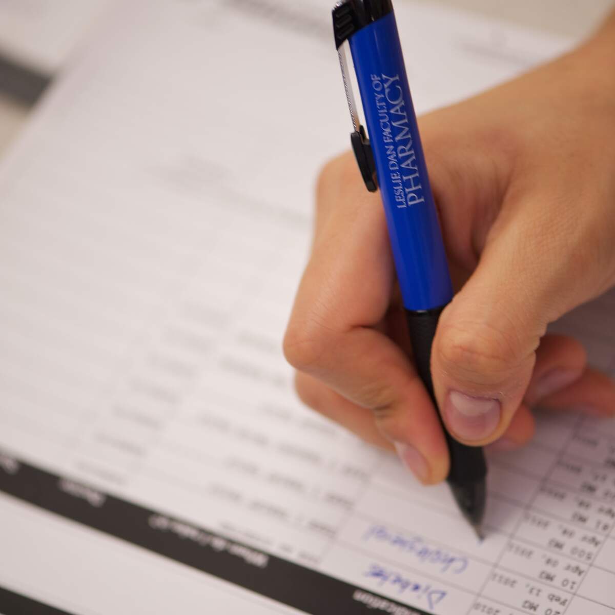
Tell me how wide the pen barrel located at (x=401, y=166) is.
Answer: 10 mm
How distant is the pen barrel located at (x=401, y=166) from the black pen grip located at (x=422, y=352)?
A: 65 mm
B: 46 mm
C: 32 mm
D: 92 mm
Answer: B
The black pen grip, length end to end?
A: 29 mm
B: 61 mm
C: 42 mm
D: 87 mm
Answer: C
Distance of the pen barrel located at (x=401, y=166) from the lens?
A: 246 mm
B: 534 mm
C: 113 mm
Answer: A
